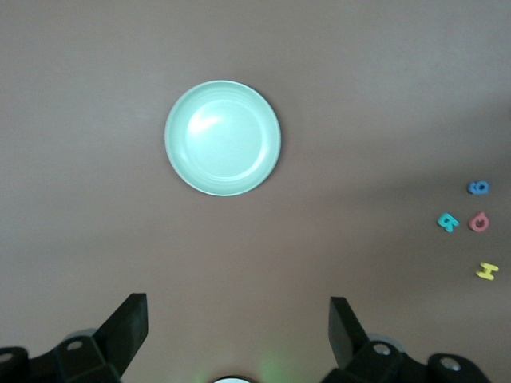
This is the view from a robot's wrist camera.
If I'm looking through this camera, how far away is the mint green plate?
A. 0.926 meters
B. 0.555 meters
C. 1.548 meters
D. 0.332 meters
=> B
Across, is the mint green plate bigger than 0.3 meters?
A. No
B. Yes
=> A
